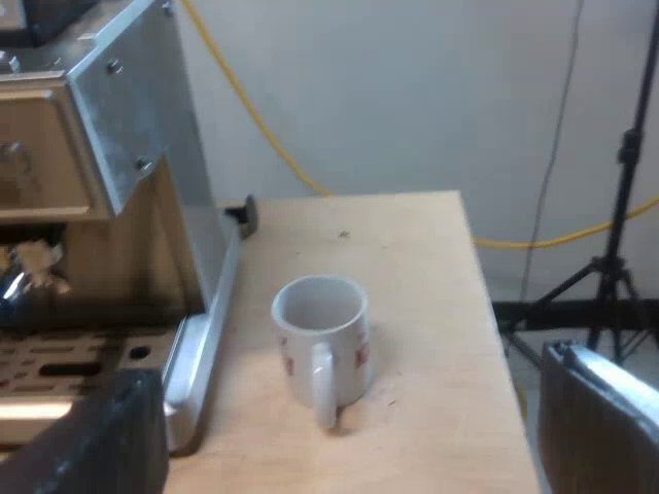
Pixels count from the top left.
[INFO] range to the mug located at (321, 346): 509 millimeters
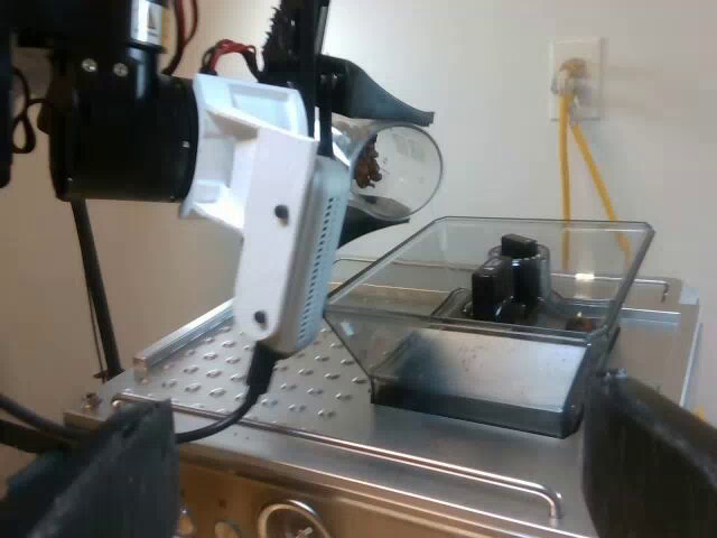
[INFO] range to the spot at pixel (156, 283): 1674 millimeters
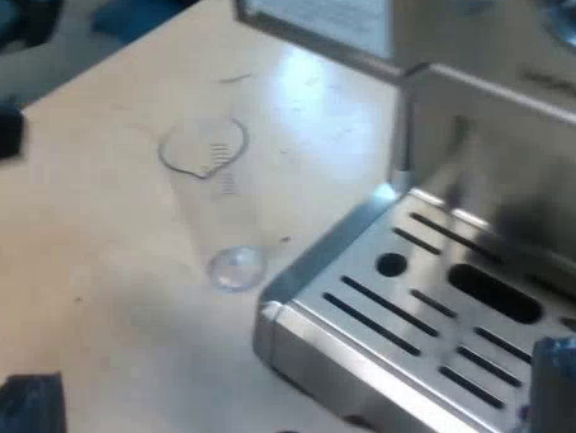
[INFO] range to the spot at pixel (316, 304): 430 millimeters
